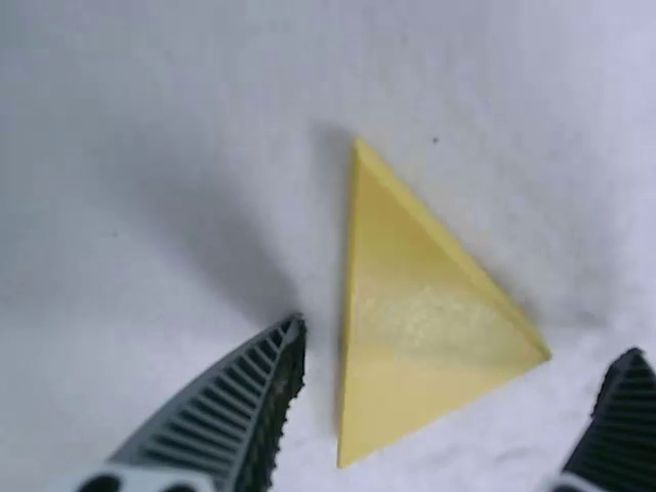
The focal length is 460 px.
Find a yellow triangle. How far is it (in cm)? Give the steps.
Location: (420, 319)
Endpoints: (343, 303), (523, 311)
Size in the image = √((523 - 343)² + (311 - 303)²) = 180 px
Real size ≈ 4.3 cm
Depth = focal length · real size / size in the image = 460 · 4.3 / 180 = 11.0 cm
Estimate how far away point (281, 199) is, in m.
0.098
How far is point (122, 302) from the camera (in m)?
0.114
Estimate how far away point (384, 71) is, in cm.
8.4
